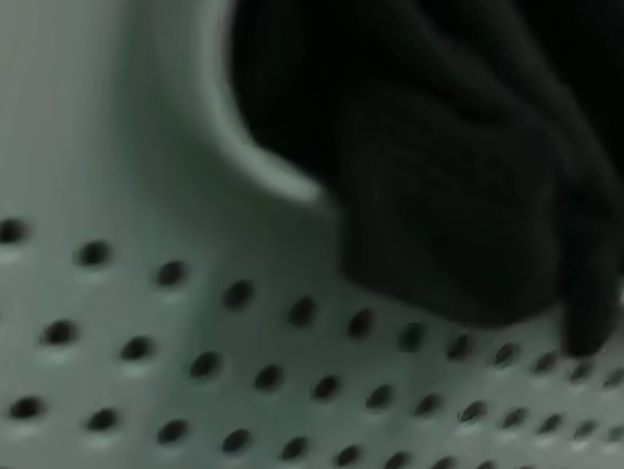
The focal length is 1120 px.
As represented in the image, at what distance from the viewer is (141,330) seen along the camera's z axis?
13.8 cm

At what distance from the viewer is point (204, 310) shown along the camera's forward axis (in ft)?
0.46

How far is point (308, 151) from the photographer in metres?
0.14

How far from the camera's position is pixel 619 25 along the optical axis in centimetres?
15.0

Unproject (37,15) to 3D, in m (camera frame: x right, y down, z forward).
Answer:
(-0.028, -0.022, 0.115)

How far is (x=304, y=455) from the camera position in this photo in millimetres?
164

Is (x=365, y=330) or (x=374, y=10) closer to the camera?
(x=374, y=10)

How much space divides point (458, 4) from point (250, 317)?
0.154 ft

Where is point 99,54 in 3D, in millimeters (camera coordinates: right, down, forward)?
(-23, -19, 120)

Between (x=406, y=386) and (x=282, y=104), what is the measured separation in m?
0.06

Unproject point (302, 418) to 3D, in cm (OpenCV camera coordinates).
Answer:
(-0.1, 2.6, 16.0)

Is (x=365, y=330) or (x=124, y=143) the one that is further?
(x=365, y=330)

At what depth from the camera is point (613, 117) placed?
0.16m

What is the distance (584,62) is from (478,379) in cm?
5.2

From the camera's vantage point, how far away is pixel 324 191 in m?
0.14

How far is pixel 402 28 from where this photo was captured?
12.5cm

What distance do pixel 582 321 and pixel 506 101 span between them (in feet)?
0.12

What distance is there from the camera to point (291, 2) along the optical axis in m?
0.13

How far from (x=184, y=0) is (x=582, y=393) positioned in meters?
0.11
